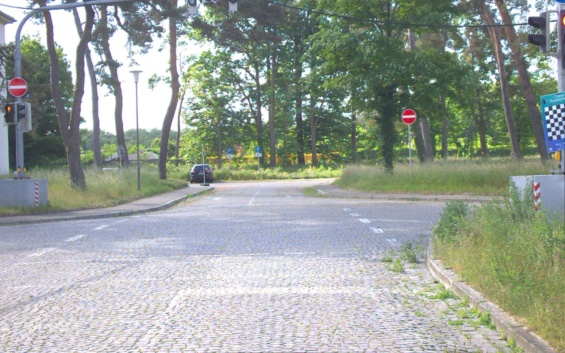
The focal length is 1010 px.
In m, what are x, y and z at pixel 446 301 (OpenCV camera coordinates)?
(1.81, 1.39, 11.03)

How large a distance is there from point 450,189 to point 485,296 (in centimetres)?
2791

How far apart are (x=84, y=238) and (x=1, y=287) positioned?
7455 millimetres

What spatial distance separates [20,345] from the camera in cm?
860

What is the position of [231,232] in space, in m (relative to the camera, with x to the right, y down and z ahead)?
(-1.02, 1.23, 20.91)

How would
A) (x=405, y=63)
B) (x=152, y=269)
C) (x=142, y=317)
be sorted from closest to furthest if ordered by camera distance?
1. (x=142, y=317)
2. (x=152, y=269)
3. (x=405, y=63)

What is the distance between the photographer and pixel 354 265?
14228 millimetres

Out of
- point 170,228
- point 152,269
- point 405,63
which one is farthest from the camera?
point 405,63

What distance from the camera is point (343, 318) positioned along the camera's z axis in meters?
9.62

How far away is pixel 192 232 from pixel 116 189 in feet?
57.4

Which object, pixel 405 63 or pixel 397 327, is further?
pixel 405 63

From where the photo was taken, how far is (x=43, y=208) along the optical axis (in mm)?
31353

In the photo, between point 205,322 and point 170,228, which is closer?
point 205,322

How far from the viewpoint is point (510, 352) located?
822 centimetres

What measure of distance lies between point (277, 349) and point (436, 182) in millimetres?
31742

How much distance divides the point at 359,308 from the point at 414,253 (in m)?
5.33

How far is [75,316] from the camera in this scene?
396 inches

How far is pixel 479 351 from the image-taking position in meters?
8.34

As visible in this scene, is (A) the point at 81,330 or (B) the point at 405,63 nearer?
(A) the point at 81,330

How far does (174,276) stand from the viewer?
13241 millimetres

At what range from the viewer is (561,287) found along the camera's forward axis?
937 cm

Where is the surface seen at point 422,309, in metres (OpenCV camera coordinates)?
(1.48, 1.41, 10.52)

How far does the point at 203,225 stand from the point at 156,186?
23016 mm
